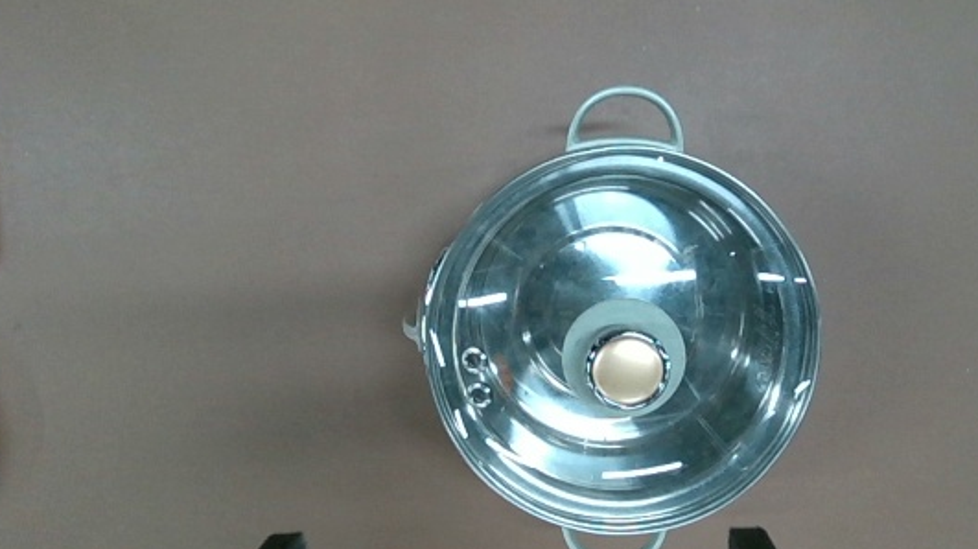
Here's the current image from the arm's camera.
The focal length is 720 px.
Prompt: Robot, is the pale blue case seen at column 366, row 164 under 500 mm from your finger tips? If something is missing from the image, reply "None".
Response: None

